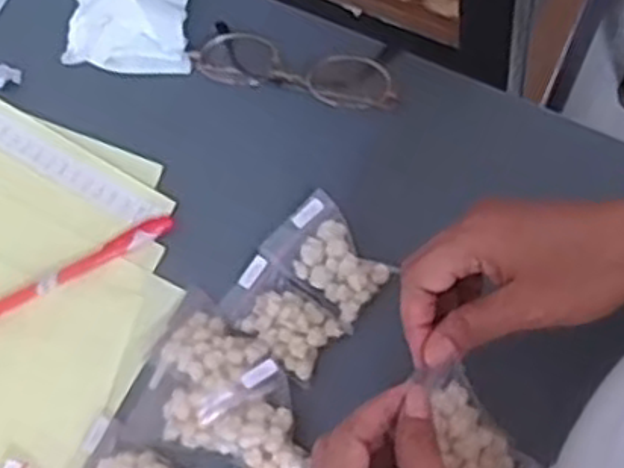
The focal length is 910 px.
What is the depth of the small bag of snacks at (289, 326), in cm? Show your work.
Edge pixels: (222, 299), (314, 371)
Physical size ~ 6.8 cm
Apparent size = sqrt((314 - 222)**2 + (371 - 299)**2) = 117 px
Depth = focal length * physical size / apparent size = 910 * 6.8 / 117 = 52.9 cm
